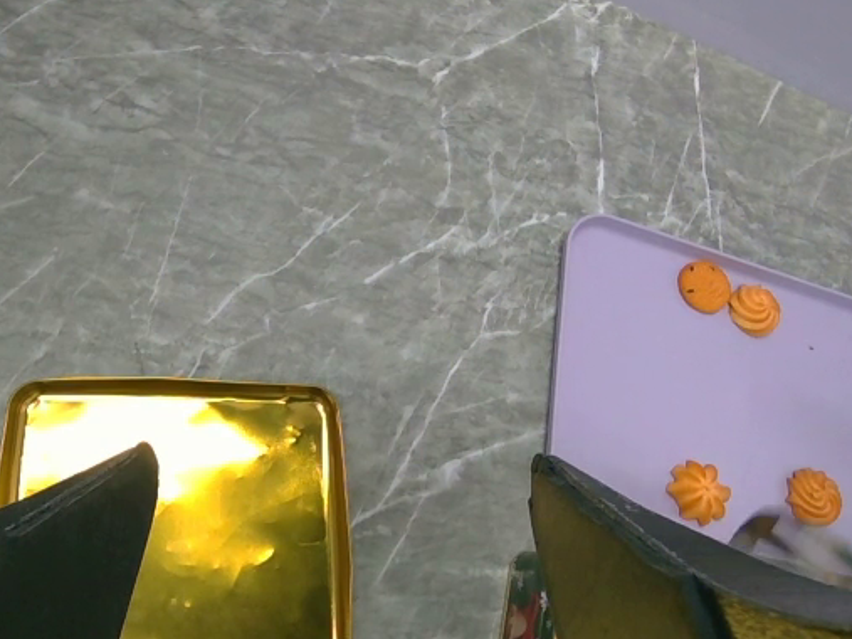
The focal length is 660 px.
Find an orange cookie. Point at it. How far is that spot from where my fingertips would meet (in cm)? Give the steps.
Where the fingertips would meet: at (341, 466), depth: about 14.9 cm
Orange cookie: at (703, 281), depth: about 48.7 cm
Ahead = object depth - fingertip depth = 48.7 - 14.9 = 33.8 cm
Right of the fingertips: about 25.7 cm
Down from the fingertips: about -9.7 cm
Distance = sqrt(ahead^2 + right^2 + down^2) = sqrt(33.8^2 + 25.7^2 + (-9.7)^2) = 43.6 cm
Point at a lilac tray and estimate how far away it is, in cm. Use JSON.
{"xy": [662, 384], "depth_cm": 45.8}
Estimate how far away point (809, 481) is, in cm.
45.8
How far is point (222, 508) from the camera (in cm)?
35.8
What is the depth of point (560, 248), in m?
0.471
